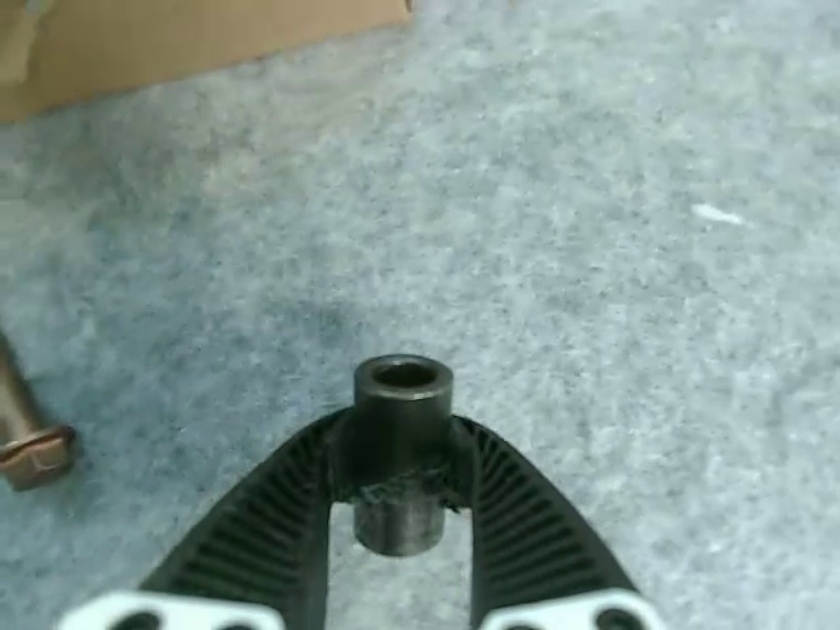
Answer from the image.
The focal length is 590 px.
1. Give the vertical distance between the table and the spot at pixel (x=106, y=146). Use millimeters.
Its height is 0 mm.
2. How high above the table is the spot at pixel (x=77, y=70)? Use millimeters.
Its height is 16 mm.
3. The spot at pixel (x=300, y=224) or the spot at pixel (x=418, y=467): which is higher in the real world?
The spot at pixel (x=418, y=467) is higher.
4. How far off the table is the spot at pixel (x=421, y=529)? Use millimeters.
Its height is 46 mm.
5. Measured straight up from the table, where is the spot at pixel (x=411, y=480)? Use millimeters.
It's 51 mm up.
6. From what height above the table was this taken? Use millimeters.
The camera is at 156 mm.
